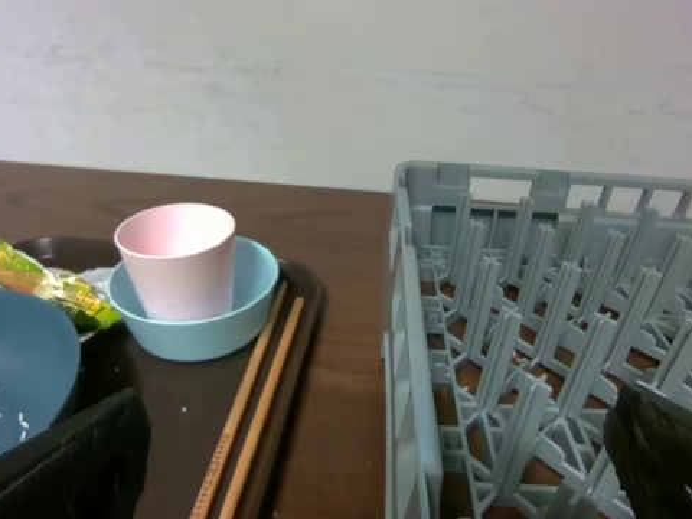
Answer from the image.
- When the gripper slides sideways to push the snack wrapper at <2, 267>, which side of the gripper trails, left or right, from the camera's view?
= right
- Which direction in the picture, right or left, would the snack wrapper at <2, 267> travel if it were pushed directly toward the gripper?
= right
